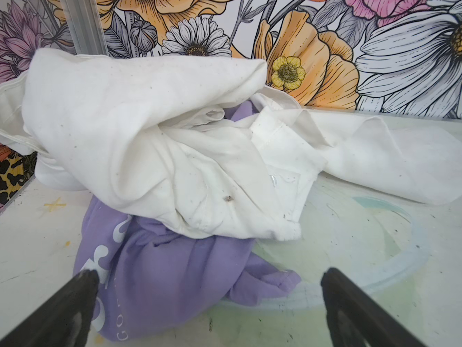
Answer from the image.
**Distance the end effector must still advance to draw even with the cloth at (132,136)?
a: 6 cm b: 1 cm c: 3 cm**
a

**lateral delta fingertips to the cloth at (132,136)
a: left 4 cm b: right 4 cm**
a

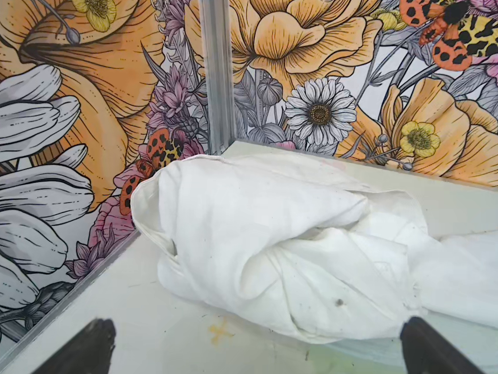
**Distance the end effector must still advance to draw even with the cloth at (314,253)?
a: 26 cm b: 13 cm**
b

**lateral delta fingertips to the cloth
a: left 5 cm b: right 5 cm**
b

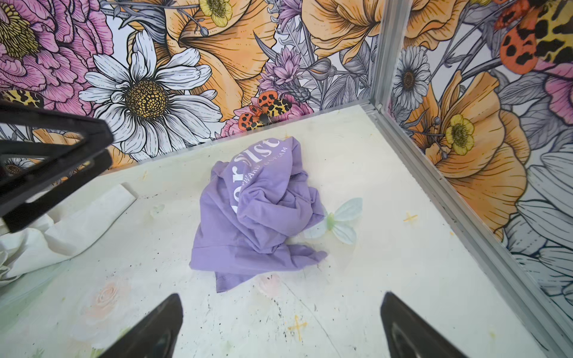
**Distance the end effector must still advance to draw even with the cloth at (259,203)?
a: 4 cm b: 9 cm c: 18 cm**
c

**lateral delta fingertips to the cloth at (259,203)
a: right 3 cm b: left 3 cm**
b

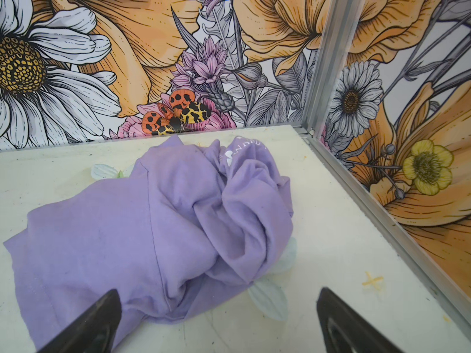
**Distance the end effector must still advance to draw even with the cloth at (174,234)?
a: 8 cm b: 16 cm**
a

**lateral delta fingertips to the cloth at (174,234)
a: left 4 cm b: right 4 cm**
a

